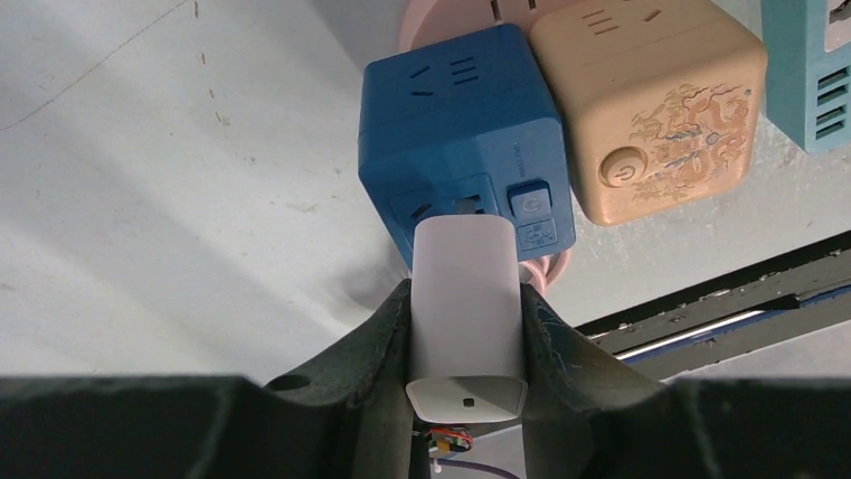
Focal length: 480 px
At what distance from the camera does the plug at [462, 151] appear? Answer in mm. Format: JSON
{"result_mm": 132}
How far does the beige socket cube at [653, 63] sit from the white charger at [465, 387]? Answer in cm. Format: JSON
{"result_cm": 9.9}
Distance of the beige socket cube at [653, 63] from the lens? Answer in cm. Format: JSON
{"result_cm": 13.1}
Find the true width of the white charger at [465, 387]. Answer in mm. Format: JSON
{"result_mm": 26}
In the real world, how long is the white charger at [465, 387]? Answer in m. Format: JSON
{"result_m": 0.054}
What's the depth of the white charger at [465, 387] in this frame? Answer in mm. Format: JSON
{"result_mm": 111}
